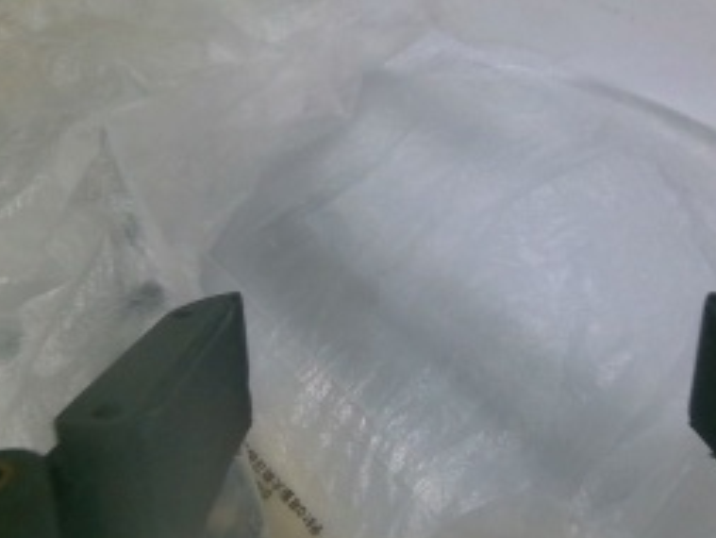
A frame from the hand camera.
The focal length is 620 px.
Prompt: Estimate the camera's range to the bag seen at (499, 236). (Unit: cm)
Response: 19.4

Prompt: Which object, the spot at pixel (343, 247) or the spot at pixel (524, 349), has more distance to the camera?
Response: spot at pixel (343, 247)

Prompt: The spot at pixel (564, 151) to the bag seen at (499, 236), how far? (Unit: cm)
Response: 4.2

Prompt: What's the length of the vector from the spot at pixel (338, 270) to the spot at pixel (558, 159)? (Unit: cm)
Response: 8.4

